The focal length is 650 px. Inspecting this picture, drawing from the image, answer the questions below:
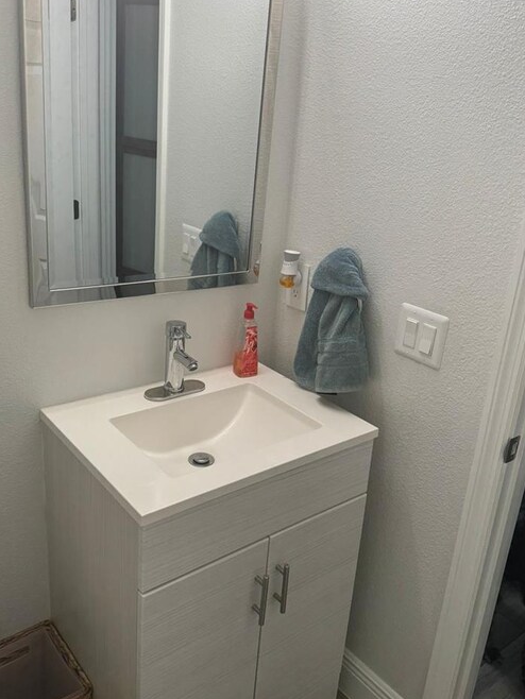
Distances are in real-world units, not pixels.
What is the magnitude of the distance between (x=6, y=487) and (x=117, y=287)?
52cm

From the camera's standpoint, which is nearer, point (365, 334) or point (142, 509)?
point (142, 509)

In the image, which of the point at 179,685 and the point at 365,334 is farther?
the point at 365,334

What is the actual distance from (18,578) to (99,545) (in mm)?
386

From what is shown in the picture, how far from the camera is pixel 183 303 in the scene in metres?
1.60

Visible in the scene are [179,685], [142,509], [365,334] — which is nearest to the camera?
[142,509]

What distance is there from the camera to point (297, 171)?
1658mm

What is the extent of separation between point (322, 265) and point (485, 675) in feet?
4.36

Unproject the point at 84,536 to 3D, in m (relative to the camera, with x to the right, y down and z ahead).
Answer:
(-0.38, 0.40, 1.37)

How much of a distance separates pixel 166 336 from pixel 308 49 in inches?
30.5

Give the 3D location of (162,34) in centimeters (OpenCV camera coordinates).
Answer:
(-21, -66, 135)

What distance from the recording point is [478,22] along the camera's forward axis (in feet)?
4.01

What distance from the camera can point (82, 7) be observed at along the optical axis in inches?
48.4

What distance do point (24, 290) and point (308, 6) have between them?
0.94 meters

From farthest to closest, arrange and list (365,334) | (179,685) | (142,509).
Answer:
(365,334)
(179,685)
(142,509)

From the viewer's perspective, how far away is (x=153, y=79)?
1.37 m

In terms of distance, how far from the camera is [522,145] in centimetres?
119

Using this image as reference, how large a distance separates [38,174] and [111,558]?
0.77 m

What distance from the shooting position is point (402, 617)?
5.39 ft

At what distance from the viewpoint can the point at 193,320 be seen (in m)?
1.64

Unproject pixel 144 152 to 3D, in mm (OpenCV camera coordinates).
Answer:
(-259, -431, 1406)

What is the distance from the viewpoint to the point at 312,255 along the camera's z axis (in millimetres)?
1670
